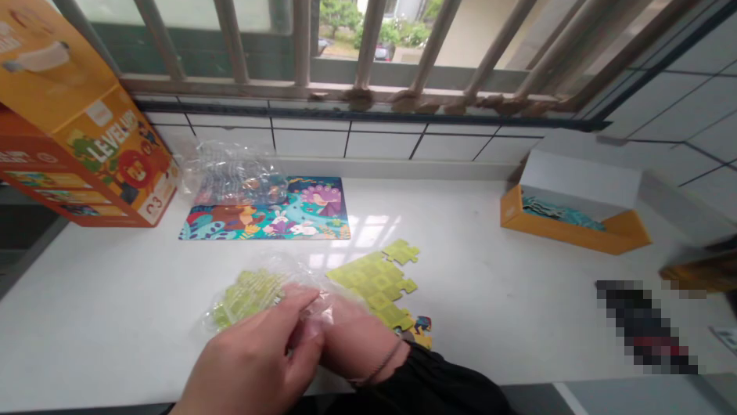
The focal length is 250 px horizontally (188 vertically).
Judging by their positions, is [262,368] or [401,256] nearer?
[262,368]

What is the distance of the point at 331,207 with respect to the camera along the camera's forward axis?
0.524 meters

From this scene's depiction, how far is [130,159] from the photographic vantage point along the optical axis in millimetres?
353

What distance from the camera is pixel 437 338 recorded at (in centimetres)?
34.9

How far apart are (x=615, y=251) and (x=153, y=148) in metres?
0.909

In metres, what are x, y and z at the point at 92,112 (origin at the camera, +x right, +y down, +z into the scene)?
(-0.350, -0.163, 0.291)

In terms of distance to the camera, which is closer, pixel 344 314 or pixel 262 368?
pixel 262 368

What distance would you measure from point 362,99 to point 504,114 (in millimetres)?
279

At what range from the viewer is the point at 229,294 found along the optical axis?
287 millimetres

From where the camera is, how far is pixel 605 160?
618mm

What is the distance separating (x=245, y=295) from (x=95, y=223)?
0.354 metres

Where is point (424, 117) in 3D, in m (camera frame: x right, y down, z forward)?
(0.099, -0.221, 0.534)

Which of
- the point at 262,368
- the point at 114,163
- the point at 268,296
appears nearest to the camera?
the point at 262,368

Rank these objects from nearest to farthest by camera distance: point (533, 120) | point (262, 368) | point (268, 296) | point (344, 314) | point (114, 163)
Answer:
point (262, 368) → point (344, 314) → point (268, 296) → point (114, 163) → point (533, 120)

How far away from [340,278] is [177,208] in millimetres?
363

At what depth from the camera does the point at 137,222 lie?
0.376 meters

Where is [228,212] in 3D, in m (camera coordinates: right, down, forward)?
(-0.274, 0.012, 0.458)

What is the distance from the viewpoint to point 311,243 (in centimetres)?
43.9

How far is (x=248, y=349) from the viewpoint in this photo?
0.493ft

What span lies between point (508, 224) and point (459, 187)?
0.561 feet

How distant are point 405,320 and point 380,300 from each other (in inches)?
2.01

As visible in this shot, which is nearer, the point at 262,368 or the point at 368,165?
the point at 262,368

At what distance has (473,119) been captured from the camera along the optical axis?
1.852ft
